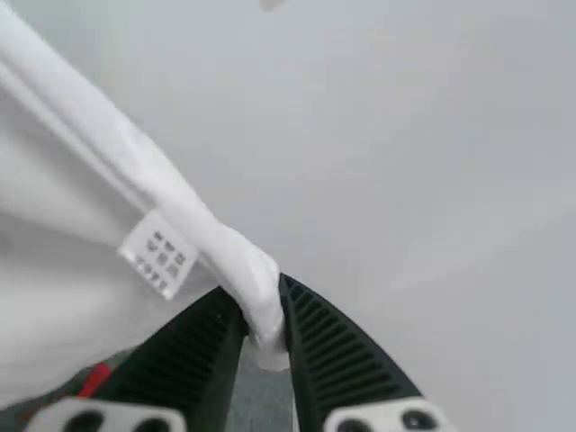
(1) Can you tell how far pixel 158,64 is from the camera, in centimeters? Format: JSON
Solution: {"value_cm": 51}
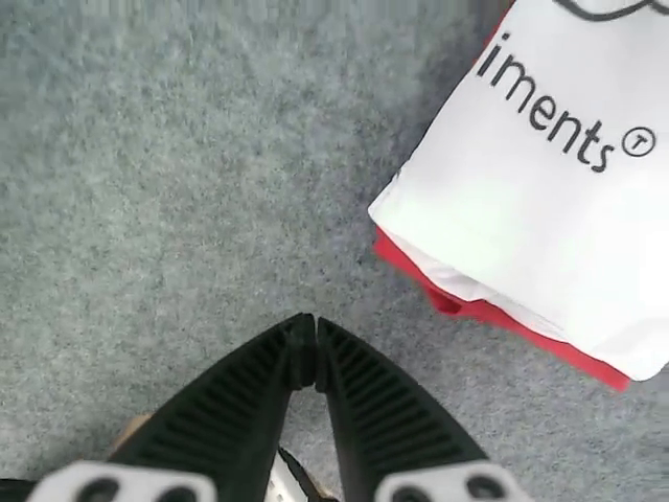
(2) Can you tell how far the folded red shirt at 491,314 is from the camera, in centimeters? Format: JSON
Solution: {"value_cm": 21}
